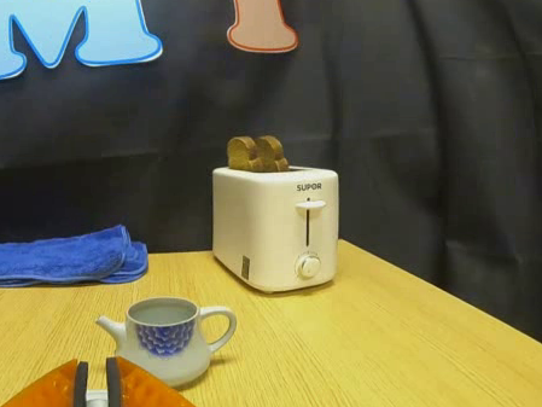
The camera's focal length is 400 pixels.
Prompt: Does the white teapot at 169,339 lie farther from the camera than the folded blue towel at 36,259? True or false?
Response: False.

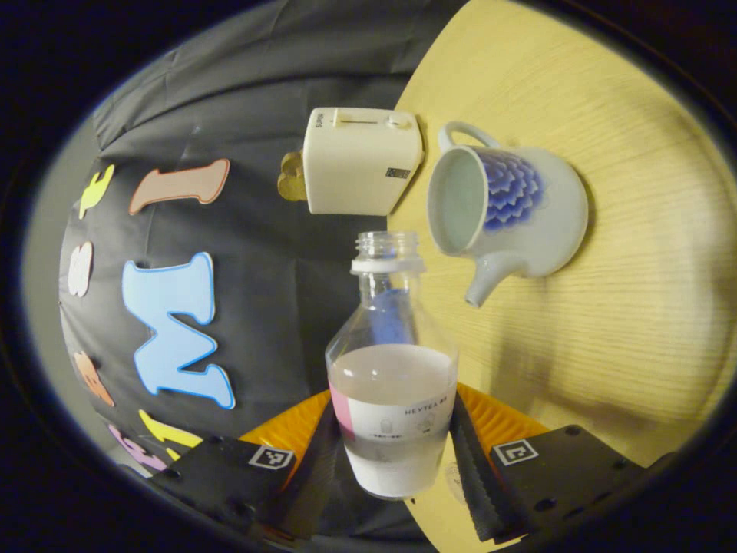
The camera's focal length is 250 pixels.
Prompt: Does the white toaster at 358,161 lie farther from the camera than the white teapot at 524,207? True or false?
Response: True.

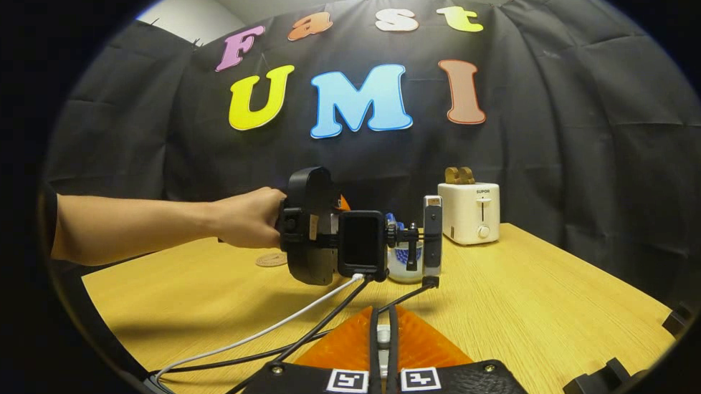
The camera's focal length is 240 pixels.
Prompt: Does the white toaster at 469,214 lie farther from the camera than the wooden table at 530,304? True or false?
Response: True.

